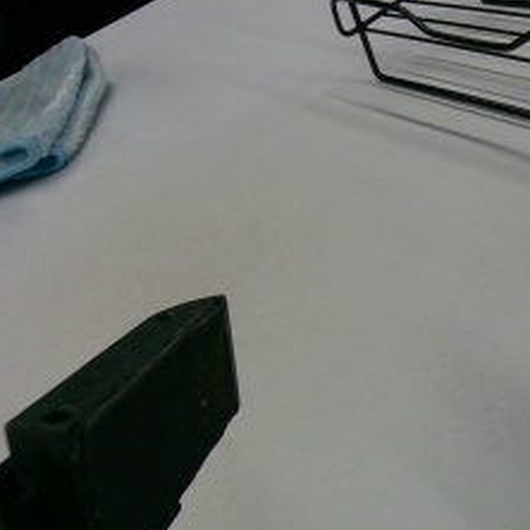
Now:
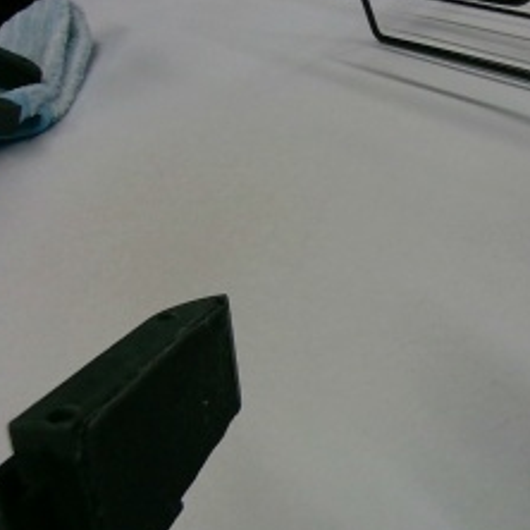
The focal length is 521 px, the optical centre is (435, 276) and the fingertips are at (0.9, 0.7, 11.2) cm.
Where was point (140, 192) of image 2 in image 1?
[150, 227]
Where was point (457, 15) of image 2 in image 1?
[452, 56]
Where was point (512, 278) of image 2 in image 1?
[504, 305]
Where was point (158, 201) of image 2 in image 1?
[168, 235]
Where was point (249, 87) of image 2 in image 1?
[256, 124]
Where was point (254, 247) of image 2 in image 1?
[259, 277]
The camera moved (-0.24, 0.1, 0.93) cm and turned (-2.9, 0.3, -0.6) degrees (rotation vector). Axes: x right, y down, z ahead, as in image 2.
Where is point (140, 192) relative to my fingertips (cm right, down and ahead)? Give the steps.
Same point in image 1: (150, 227)
Lens distortion: small
Corrected for the turn = (150, 227) rotated by (2.9, -0.3, 0.6) degrees = (145, 197)
Disparity in x = 145 - 140 = 5 px, too small to triangulate
Depth by eye ~ 26.3 cm
Right of the camera ~ -15.1 cm
Down from the camera ~ -4.3 cm
Offset = (right, down, depth) - fingertips = (-15.1, -4.3, 26.3) - (0.9, 0.7, 11.2) = (-16.0, -5.0, 15.1) cm
Between the fingers? no
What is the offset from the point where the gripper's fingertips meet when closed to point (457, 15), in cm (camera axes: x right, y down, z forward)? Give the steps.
Same point in image 1: (452, 56)
Lens distortion: small
Corrected for the turn = (452, 56) rotated by (2.9, -0.3, 0.6) degrees = (452, 24)
Disparity in y = 24 - 15 = 9 px, too small to triangulate
Depth by eye ~ 30.5 cm
Right of the camera = (x - centre x) * depth / focal length = (457 - 435) * 30.5 / 521 = 1.3 cm
Down from the camera = (y - centre y) * depth / focal length = (15 - 276) * 30.5 / 521 = -15.3 cm
Offset = (right, down, depth) - fingertips = (1.3, -15.3, 30.5) - (0.9, 0.7, 11.2) = (0.4, -16.0, 19.3) cm
Between the fingers? no
